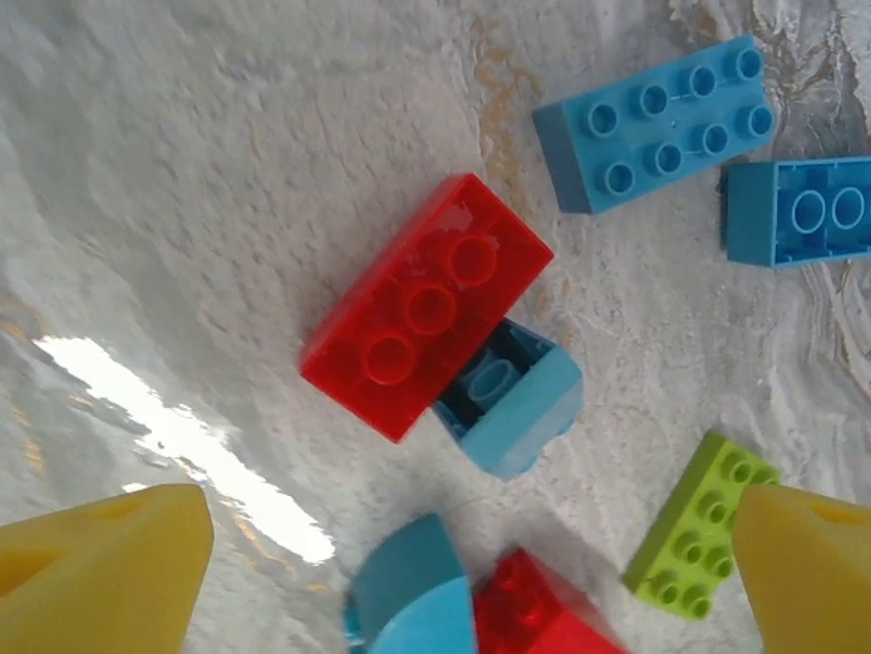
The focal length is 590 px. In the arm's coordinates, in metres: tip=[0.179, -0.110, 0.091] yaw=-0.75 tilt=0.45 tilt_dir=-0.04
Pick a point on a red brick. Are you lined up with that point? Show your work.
Red brick: pixel (428, 304)
Spot straight below the gripper: (392, 403)
Error right in the image ≈ 0.010 m
Error up in the image ≈ 0.024 m
Image right, in the arm's axes = (cos(yaw), sin(yaw)) = (cos(-0.75), sin(-0.75)) = (0.732, -0.682)
Image up, in the arm's axes = (-sin(yaw), cos(yaw)) = (0.682, 0.732)
Move = error right * image right + error up * image up = 0.010 * (0.732, -0.682) + 0.024 * (0.682, 0.732) = (0.024, 0.011) m
Target = tip + move = (0.179, -0.110) + (0.024, 0.011) = (0.203, -0.099) m
Length of the move = sqrt(0.024^2 + 0.011^2) = 0.026 m
Lined up (within 0.02 m)? 0.026 >= 0.02, so no
